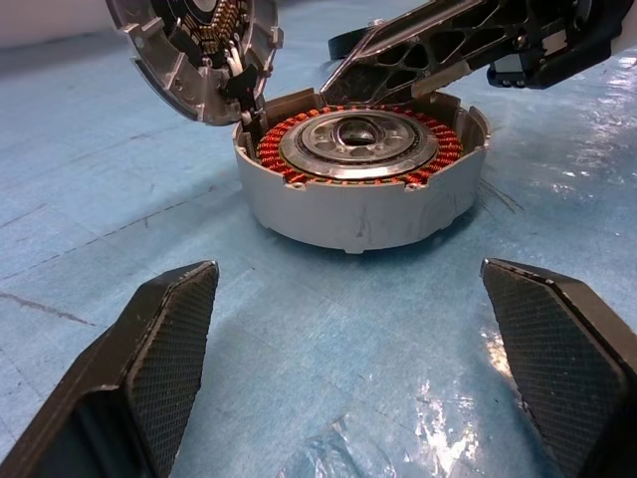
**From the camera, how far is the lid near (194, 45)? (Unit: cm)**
About 12.0 centimeters

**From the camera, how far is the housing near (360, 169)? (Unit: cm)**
About 12.6 centimeters

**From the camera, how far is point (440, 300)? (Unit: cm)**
About 12.0 centimeters

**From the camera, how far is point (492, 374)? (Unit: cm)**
About 10.0 centimeters

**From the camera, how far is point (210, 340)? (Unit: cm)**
About 11.3 centimeters

